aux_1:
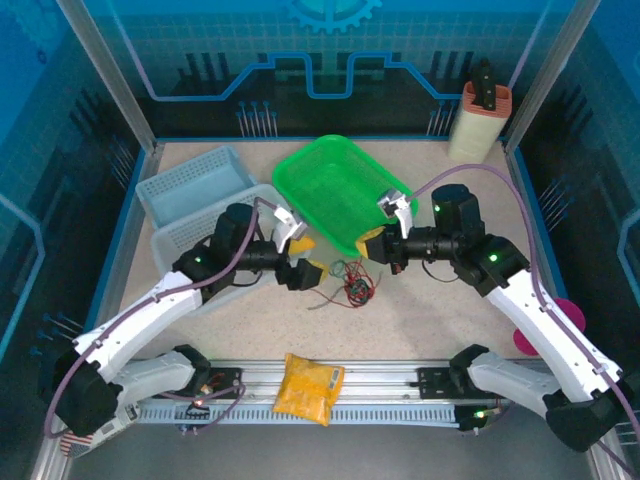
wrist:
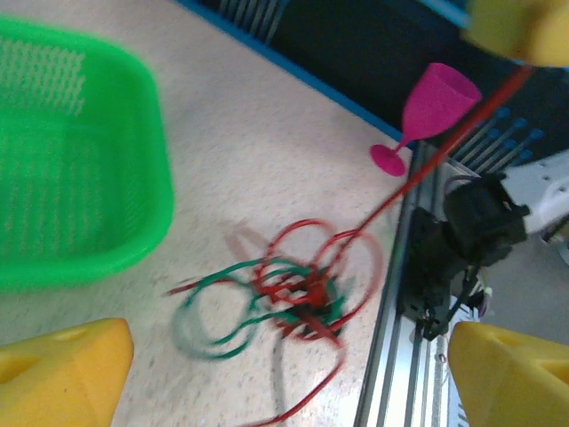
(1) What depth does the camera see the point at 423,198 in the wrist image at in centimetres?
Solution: Looks like 58.5 cm.
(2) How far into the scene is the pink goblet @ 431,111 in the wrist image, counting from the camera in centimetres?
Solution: I'd estimate 50.5 cm.
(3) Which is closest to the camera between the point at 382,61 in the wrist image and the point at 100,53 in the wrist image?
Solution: The point at 100,53 in the wrist image, by the look of it.
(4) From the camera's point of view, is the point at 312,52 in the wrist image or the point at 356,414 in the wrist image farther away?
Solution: The point at 312,52 in the wrist image is further.
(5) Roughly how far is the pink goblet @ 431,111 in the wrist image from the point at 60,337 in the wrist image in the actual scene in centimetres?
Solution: It comes to 53.4 cm.
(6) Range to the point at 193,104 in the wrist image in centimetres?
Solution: 49.5 cm from the camera.
